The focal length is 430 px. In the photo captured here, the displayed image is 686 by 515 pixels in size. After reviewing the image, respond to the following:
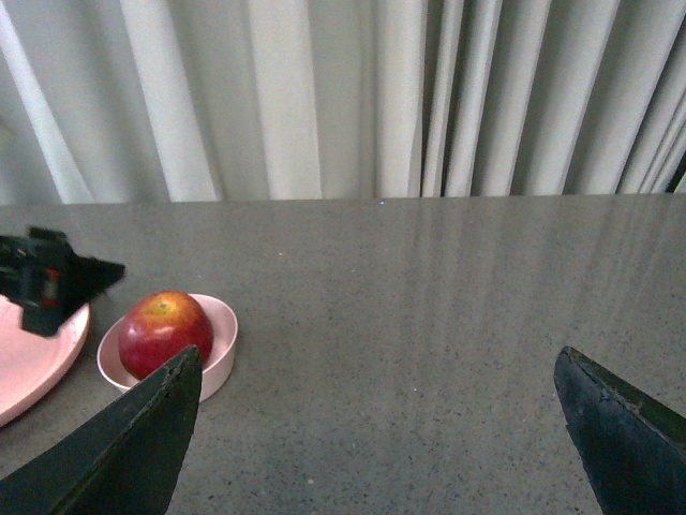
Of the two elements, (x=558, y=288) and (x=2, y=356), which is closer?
(x=2, y=356)

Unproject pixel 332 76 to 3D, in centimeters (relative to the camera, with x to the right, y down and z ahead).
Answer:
(-1.6, -27.3, 62.5)

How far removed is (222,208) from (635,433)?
2.311 ft

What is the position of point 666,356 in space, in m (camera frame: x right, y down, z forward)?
(0.321, 0.094, 0.420)

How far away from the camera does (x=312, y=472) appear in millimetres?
320

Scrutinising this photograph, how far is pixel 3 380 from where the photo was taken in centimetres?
39.3

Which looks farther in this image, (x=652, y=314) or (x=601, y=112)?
(x=601, y=112)

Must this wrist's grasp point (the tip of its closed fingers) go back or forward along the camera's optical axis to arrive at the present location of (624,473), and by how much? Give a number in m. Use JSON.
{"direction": "back", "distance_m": 0.022}

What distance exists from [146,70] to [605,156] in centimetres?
72.0

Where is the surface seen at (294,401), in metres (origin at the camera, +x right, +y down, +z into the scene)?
(-0.043, 0.123, 0.376)

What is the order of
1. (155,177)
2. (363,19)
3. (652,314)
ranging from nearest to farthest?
(652,314)
(363,19)
(155,177)

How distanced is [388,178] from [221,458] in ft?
1.694

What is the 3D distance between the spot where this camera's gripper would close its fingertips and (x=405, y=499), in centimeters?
25.3

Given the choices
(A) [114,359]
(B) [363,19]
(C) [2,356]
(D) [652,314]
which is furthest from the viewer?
(B) [363,19]

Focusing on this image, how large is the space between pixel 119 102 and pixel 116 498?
2.433 feet

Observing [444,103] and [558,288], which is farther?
[444,103]

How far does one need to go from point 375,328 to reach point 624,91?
52.6cm

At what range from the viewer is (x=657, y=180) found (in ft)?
2.311

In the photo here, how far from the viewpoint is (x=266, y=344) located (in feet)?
1.434

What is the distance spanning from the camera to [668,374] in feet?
1.312

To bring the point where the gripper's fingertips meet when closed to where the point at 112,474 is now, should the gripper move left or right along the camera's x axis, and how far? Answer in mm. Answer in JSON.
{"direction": "left", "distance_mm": 45}

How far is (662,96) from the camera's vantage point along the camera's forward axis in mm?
622

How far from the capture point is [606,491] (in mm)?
84

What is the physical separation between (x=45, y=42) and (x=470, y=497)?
2.455 feet

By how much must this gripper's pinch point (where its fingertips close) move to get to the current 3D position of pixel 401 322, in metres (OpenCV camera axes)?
(0.055, 0.043, 0.366)

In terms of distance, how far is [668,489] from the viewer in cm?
7.0

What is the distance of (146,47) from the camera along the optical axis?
0.595 meters
